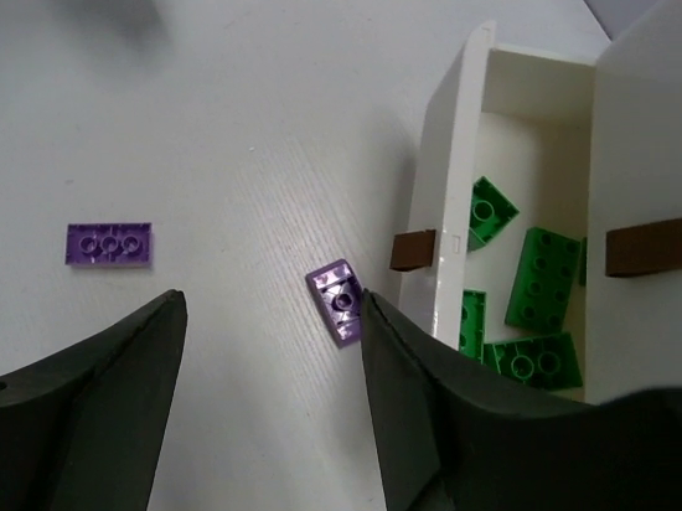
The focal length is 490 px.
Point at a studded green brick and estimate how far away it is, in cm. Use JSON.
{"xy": [549, 254], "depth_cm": 30.5}
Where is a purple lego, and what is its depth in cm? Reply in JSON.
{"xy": [96, 244], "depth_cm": 36.5}
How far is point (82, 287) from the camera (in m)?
0.379
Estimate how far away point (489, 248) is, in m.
0.313
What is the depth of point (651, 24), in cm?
22.5
